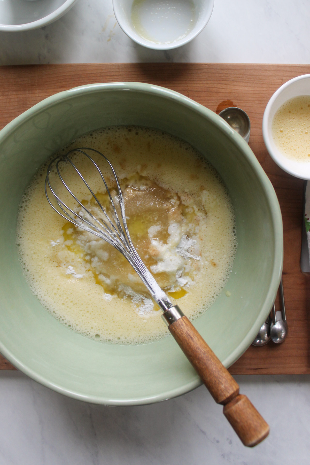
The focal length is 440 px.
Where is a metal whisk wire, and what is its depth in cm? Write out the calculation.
Location: (100, 224)
Edge pixels: (55, 157), (168, 308)
Size in pixels = √((168 - 55)² + (308 - 157)²) = 189 px
Real size ≈ 17.2 cm
Distance = focal length × real size / size in pixels = 440 × 17.2 / 189 = 40.0 cm
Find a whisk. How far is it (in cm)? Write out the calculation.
Location: (170, 312)
Edge pixels: (59, 156), (261, 440)
Size in pixels = √((261 - 59)² + (440 - 156)²) = 349 px
Real size ≈ 27.3 cm
Distance = focal length × real size / size in pixels = 440 × 27.3 / 349 = 34.4 cm
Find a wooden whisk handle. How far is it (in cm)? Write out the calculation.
Location: (220, 384)
Edge pixels: (175, 320), (260, 441)
Size in pixels = √((260 - 175)² + (441 - 320)²) = 148 px
Real size ≈ 10.6 cm
Distance = focal length × real size / size in pixels = 440 × 10.6 / 148 = 31.5 cm
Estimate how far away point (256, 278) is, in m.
0.367
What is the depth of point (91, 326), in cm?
40.9
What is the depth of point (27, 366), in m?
0.349
